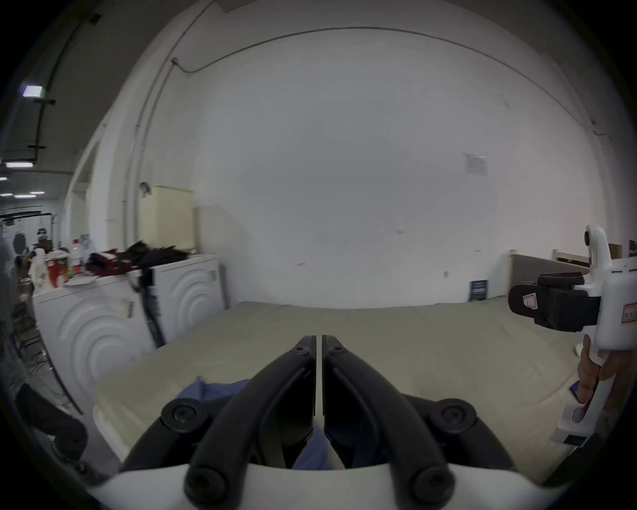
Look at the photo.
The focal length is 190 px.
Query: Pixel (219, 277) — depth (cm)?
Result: roughly 123.0 cm
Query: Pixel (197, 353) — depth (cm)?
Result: roughly 60.1 cm
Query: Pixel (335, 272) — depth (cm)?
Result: roughly 121.2 cm
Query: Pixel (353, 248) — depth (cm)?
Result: roughly 117.6 cm
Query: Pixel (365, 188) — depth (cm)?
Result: roughly 112.2 cm
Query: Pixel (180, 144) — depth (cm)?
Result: roughly 136.2 cm
